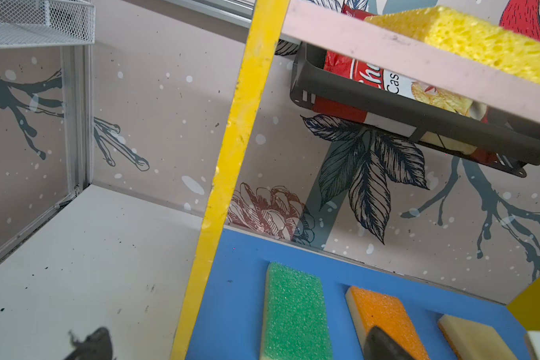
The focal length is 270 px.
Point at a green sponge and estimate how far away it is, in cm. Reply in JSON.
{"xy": [295, 346], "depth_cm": 25.9}
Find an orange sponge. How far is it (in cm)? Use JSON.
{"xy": [376, 308], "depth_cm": 32.5}
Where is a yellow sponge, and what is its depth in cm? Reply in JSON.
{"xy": [447, 29], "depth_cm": 11.9}
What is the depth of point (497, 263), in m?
0.67
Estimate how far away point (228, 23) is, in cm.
50.5
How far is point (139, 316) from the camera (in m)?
0.41
